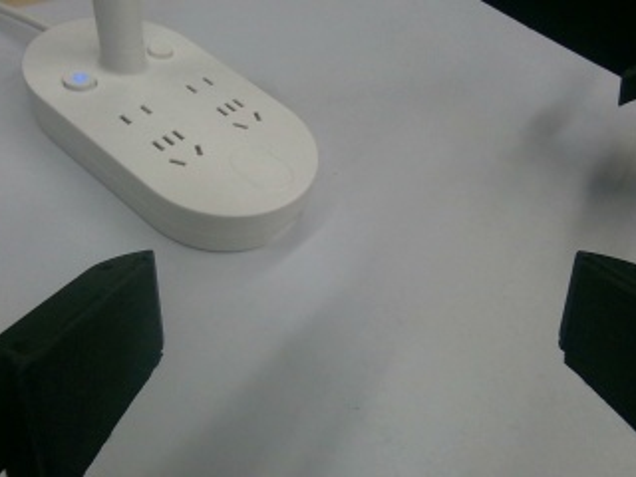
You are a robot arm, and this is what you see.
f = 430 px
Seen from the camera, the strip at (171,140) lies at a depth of 8.5 inches.
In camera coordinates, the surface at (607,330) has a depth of 3.1 inches.
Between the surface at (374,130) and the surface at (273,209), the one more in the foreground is the surface at (273,209).
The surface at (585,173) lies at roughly 13.7 inches from the camera.
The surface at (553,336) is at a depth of 9.5 inches.
